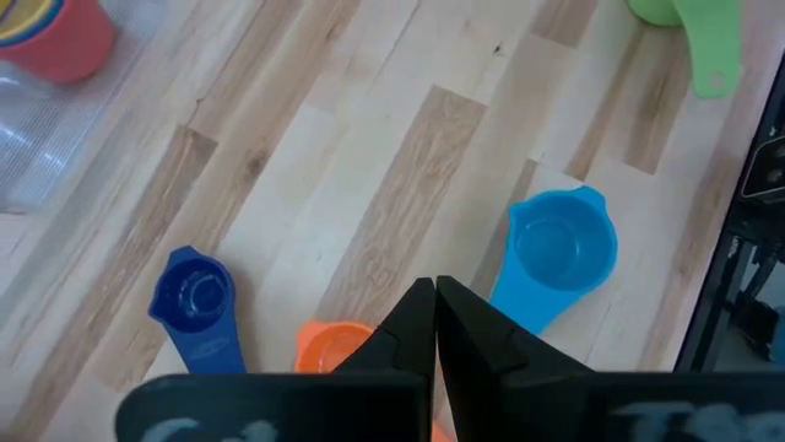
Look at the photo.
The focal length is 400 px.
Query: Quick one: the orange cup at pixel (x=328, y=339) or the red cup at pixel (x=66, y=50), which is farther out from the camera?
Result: Between the orange cup at pixel (x=328, y=339) and the red cup at pixel (x=66, y=50), the one that lies farther from the camera is the red cup.
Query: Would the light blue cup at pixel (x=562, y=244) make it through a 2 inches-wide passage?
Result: No.
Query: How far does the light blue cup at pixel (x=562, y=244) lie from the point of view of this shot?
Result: Measured from the camera, the light blue cup at pixel (x=562, y=244) is 27.7 centimetres away.
